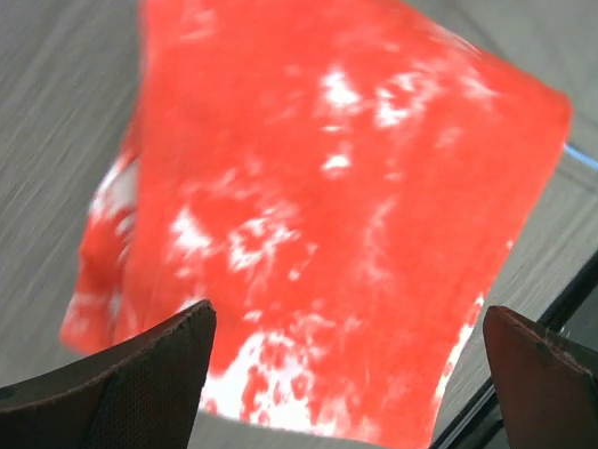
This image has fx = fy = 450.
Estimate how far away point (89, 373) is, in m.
0.086
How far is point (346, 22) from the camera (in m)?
0.230
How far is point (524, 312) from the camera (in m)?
0.344
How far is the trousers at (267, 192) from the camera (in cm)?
27.0
